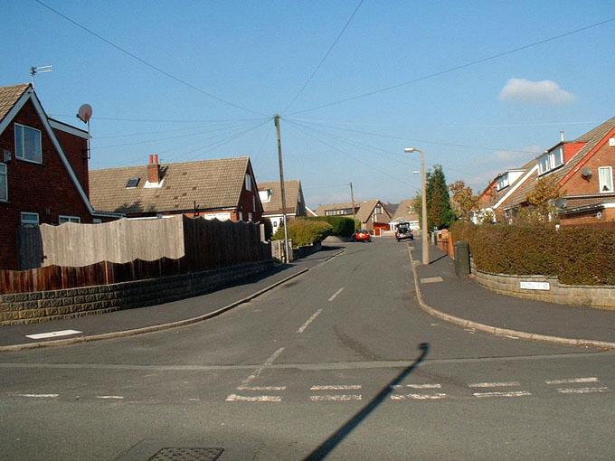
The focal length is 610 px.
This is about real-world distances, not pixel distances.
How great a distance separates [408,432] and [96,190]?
44377mm

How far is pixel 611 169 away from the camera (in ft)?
115

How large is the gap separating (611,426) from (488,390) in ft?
6.52

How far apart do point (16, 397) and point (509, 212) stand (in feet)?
128

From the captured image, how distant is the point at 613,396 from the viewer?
7.64 meters

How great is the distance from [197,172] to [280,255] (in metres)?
12.3

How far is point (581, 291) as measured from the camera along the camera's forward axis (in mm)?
15742

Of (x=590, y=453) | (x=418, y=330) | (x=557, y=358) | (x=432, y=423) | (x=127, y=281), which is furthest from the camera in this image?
(x=127, y=281)

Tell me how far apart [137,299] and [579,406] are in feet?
46.5

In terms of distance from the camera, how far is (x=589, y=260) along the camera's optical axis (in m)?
15.7

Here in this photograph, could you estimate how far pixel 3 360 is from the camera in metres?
11.7

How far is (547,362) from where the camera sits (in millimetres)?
10141

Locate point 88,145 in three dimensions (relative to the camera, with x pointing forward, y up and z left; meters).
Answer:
(31.27, 4.36, 11.20)

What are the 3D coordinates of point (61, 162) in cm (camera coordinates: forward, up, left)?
(2489, 278, 998)

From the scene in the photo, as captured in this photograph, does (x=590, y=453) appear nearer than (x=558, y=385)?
Yes

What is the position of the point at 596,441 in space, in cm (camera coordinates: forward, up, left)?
(588, -203, -278)

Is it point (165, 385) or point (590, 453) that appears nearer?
point (590, 453)

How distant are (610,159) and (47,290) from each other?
103 feet

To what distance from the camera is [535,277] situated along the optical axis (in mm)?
16781

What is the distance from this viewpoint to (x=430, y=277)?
965 inches

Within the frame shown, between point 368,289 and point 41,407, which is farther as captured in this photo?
point 368,289

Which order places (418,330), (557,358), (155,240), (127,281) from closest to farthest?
(557,358) < (418,330) < (127,281) < (155,240)

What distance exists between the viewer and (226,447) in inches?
236
